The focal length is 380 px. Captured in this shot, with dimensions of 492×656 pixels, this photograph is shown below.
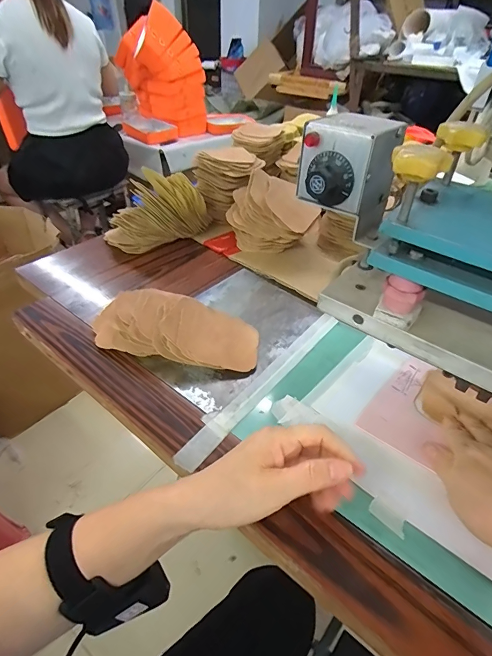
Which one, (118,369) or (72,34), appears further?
(72,34)

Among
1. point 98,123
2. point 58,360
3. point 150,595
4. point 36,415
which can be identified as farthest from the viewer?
point 98,123

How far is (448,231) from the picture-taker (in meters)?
0.285

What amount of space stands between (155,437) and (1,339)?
0.912 meters

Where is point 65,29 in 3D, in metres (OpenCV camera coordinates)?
(-0.583, -0.964, 1.235)

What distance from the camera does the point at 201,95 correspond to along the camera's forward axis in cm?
187.4

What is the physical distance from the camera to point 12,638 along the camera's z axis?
274mm

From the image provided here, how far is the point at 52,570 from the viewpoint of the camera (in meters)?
0.281

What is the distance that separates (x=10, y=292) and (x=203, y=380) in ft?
2.784

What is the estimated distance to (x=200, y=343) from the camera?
17.07 inches

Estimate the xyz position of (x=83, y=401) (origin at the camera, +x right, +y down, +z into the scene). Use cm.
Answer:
(-54.6, 24.6, 128.7)

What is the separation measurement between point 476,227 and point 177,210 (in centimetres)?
44.7

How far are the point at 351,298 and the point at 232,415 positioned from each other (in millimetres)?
167

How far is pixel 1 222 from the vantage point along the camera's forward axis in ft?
4.051

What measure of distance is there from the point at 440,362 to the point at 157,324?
28.6 cm

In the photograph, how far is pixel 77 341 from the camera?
46.7 centimetres

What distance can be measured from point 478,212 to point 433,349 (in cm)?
11.6

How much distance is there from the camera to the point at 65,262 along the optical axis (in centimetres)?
59.6

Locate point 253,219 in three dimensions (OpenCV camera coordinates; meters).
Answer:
(0.011, -0.168, 0.592)

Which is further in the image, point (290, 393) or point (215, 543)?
point (215, 543)

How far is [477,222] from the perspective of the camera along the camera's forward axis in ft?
0.976

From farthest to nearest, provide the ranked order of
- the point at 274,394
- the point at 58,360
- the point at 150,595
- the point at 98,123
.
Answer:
1. the point at 98,123
2. the point at 58,360
3. the point at 274,394
4. the point at 150,595

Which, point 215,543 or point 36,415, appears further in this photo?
point 36,415
